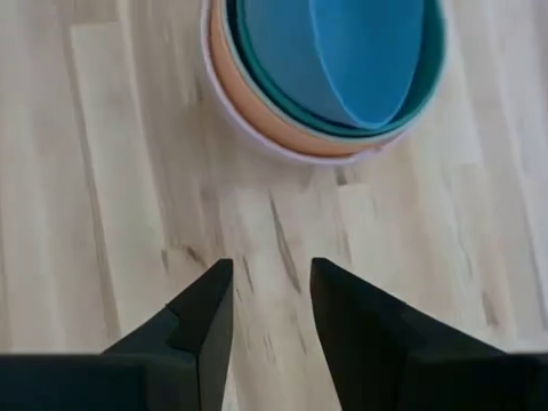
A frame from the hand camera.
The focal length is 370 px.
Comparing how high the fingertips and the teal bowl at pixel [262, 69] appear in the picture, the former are lower.
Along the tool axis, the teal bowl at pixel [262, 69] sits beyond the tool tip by 0.150 metres.
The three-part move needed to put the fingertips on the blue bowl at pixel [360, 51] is 0.076 metres to the right, 0.068 metres up and 0.185 metres forward.
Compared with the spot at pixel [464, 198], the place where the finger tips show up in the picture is lower.
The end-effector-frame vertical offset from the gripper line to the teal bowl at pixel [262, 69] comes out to 0.056 metres up.
